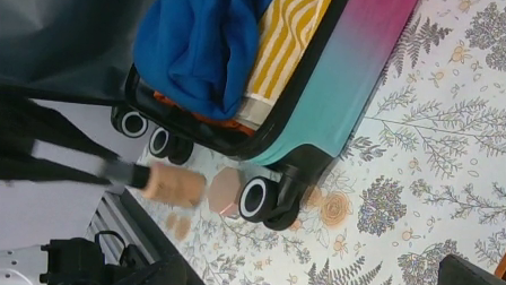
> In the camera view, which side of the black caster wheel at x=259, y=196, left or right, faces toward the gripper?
right
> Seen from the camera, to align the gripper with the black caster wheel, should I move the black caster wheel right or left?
right
